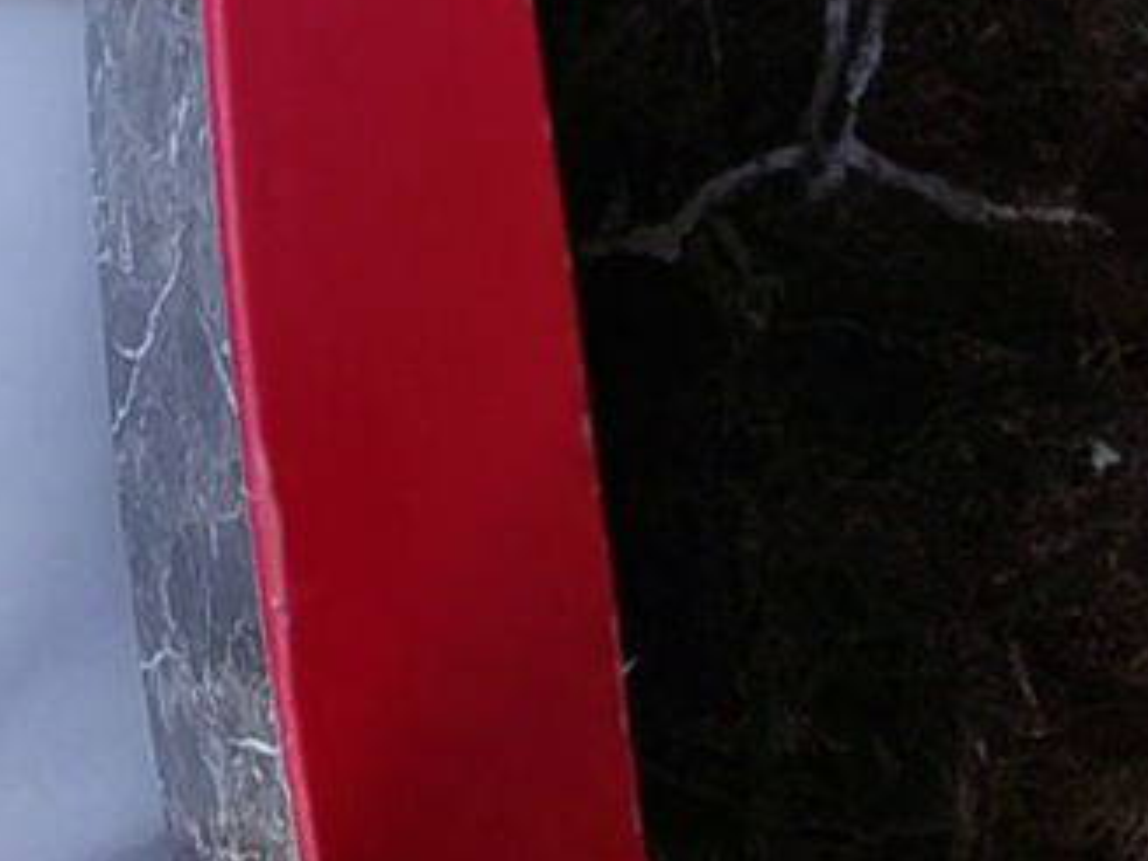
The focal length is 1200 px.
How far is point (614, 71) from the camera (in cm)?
21.6
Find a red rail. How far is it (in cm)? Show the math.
Location: (393, 344)
Edges: (231, 334), (571, 290)
Apparent size = sqrt((571 - 231)^2 + (334 - 290)^2) = 343 px
Real size: about 2.3 cm
Distance from the camera = focal length * real size / apparent size = 1200 * 2.3 / 343 = 8.0 cm
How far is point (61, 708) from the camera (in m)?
0.78
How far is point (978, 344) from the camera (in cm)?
14.4
